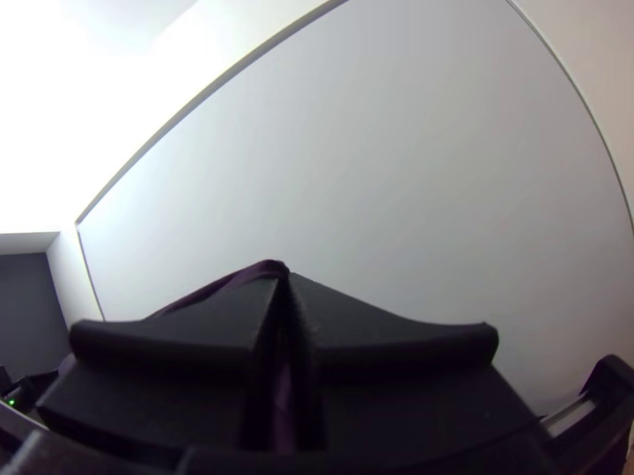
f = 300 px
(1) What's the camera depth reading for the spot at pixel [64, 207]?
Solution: Close to 1109 millimeters.
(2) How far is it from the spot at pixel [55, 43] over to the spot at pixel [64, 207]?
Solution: I get 811 millimeters.
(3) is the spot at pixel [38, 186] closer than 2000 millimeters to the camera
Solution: yes
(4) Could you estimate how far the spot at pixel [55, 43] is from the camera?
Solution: Looks like 623 millimeters.
